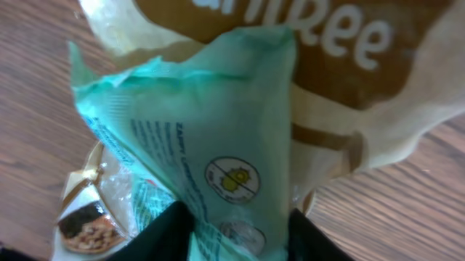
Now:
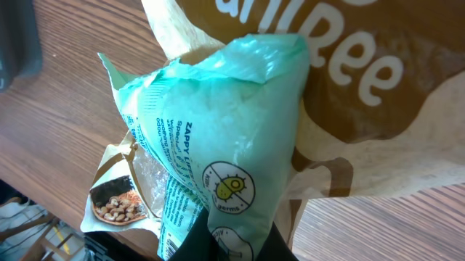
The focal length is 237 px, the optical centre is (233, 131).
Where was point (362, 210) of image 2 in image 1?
[364, 247]
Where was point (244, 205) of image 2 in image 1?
moved
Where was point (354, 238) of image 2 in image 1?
out of view
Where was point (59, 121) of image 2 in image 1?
out of view
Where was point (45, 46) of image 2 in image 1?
out of view
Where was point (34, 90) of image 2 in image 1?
out of view
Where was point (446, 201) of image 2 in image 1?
out of view
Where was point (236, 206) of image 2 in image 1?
moved
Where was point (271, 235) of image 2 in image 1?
on the gripper
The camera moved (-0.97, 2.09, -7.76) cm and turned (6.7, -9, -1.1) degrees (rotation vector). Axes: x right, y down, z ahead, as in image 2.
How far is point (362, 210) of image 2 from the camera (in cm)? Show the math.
Same point in image 1: (364, 247)
Lens distortion: small
With the camera's turn undone = (364, 247) rotated by (-6.7, 9, 1.1) degrees = (427, 303)
Shift in y = 303 - 210 = 93 px
Pixels from centre = 303 - 131 = 172 px
Depth = (focal length · move down - pixels from centre · move ahead) / shift = (237 · 2.09 - 172 · (-7.76)) / 93 = (495.33 - (-1334.72)) / 93 = 1830.05 / 93 = 19.7 cm
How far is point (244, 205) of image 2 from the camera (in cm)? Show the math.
Same point in image 1: it moved, so can't triangulate
Estimated depth ≈ 6.4 cm
